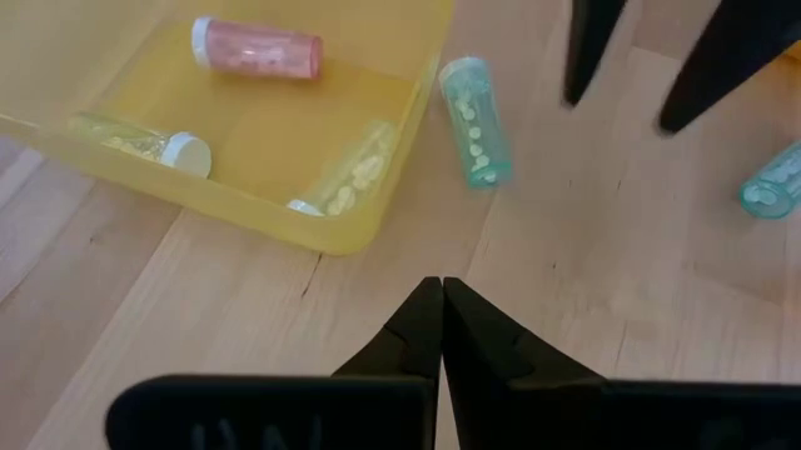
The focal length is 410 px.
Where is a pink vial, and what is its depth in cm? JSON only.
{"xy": [257, 46], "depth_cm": 21.1}
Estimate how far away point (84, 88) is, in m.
0.225
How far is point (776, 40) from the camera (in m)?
0.125
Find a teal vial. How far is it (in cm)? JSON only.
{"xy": [473, 121], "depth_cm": 21.3}
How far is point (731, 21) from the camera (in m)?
0.137
